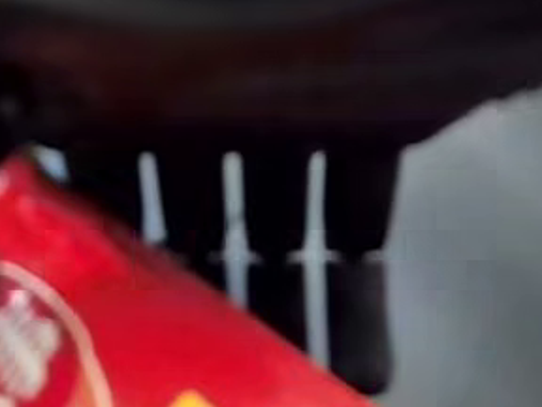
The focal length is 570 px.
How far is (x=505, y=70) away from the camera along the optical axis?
63 millimetres

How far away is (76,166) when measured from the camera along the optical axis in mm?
94

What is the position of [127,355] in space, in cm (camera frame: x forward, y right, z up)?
(7.8, -2.1, -2.2)

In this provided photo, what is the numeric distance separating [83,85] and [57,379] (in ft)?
0.142

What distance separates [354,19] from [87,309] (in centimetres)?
5.4

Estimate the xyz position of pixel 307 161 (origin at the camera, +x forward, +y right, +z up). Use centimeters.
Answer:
(10.2, 0.6, 0.7)

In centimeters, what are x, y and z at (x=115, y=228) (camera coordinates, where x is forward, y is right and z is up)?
(9.0, -2.5, -0.4)

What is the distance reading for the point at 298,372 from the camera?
81mm

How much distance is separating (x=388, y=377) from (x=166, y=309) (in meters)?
0.056

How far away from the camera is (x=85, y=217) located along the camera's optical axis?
8.8 centimetres

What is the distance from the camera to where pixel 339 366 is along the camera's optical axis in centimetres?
10.7

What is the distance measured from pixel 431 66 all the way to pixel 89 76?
0.036m

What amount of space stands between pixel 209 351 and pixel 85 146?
0.111 feet

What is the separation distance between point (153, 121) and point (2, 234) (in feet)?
0.108

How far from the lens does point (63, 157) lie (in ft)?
0.309

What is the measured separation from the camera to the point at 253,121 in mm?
70

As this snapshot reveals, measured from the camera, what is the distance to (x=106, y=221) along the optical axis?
90 millimetres

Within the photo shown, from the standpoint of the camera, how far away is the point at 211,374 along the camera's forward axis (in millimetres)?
77
